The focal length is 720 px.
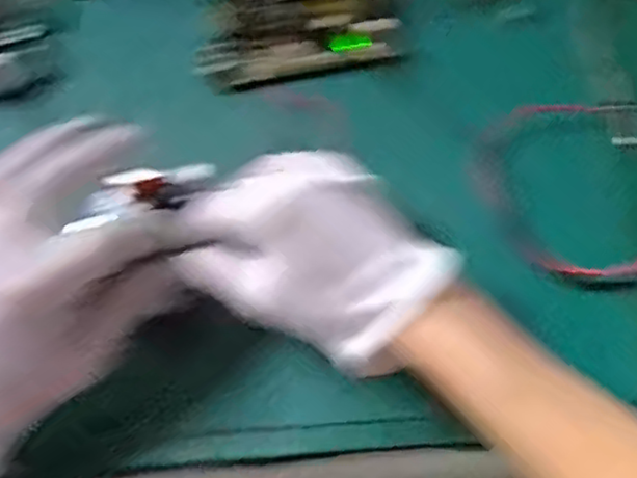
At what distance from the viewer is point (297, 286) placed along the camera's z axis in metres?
0.384

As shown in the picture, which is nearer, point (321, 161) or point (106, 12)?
point (321, 161)

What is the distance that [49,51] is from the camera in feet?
1.924

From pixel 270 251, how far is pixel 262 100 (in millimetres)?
170

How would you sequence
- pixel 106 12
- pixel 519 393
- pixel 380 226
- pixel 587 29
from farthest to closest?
pixel 106 12 → pixel 587 29 → pixel 380 226 → pixel 519 393

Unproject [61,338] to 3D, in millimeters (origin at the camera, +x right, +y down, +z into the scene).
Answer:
(-122, 49, 414)

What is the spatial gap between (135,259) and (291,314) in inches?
3.41

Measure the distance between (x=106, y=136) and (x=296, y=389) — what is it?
0.548 feet

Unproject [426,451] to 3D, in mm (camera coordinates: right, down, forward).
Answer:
(60, 115, 396)

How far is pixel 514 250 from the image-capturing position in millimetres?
443

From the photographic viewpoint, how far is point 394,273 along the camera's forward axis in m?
0.362

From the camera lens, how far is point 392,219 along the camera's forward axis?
1.310 feet

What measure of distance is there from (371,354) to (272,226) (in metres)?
0.084

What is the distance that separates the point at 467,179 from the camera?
1.522ft

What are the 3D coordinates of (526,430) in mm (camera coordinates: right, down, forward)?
(98, 91, 334)

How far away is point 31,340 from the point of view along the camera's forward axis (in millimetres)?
407

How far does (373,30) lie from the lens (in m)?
0.494

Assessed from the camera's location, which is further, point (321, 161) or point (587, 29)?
point (587, 29)

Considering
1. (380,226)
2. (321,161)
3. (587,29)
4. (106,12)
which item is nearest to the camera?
(380,226)

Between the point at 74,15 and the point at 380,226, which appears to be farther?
the point at 74,15

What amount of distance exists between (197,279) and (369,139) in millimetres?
153

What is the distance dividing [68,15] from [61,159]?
0.228 meters

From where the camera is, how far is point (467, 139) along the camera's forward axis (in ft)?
1.543
